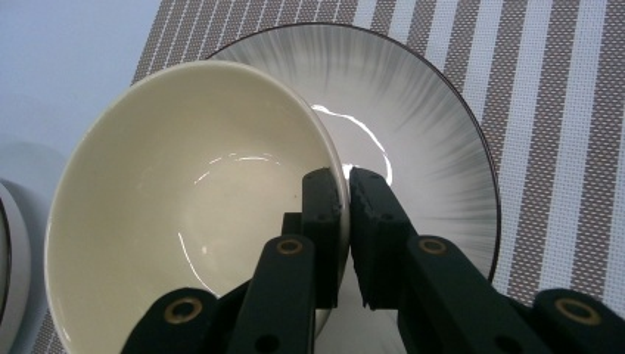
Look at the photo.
The z-distance from the camera to the bowl at <184, 199> is 167 mm.
Looking through the camera, the plate at <435, 148> is about 147 mm away.
In this image, the depth of point <276, 283> is roughly 60 mm.
In this image, the depth of point <156, 98> is roughly 117 mm.
In the real scene, point <593, 226> and the bowl at <184, 199> are separated by 190 mm, point to point.
Measured from the camera, point <563, 121> is 150 mm away.
